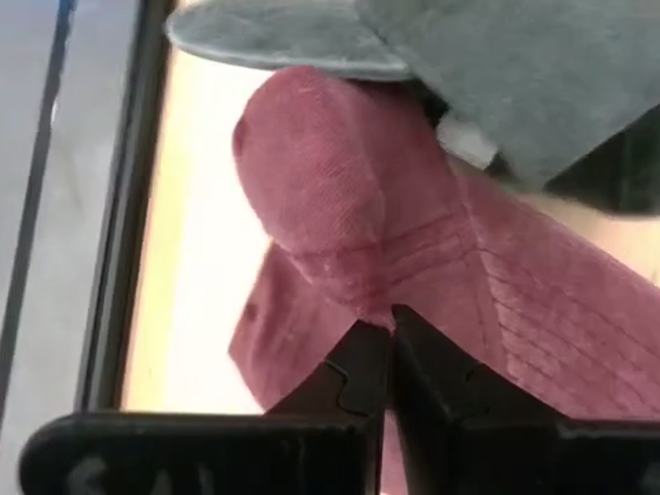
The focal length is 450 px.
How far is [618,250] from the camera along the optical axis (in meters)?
0.22

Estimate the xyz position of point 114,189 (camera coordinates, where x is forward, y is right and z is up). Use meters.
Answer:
(0.348, -0.167, 0.045)

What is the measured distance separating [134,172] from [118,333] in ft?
0.40

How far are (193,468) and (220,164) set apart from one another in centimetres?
30.4

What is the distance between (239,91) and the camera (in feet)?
1.08

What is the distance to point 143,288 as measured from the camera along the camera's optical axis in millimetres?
326

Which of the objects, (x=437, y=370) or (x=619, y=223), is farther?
(x=619, y=223)

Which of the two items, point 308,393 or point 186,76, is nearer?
point 308,393

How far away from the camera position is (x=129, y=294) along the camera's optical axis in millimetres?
332

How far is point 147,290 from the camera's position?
12.76 inches

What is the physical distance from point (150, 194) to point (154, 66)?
106 millimetres

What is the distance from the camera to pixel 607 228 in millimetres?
226

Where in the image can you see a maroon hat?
(473, 294)

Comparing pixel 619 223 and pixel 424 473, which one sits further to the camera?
pixel 619 223

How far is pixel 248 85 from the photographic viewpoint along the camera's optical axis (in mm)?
329

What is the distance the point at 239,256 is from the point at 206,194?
5.6 cm

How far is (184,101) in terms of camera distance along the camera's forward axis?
347mm

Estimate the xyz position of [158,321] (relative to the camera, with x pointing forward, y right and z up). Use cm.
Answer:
(31.3, -12.0, -5.1)
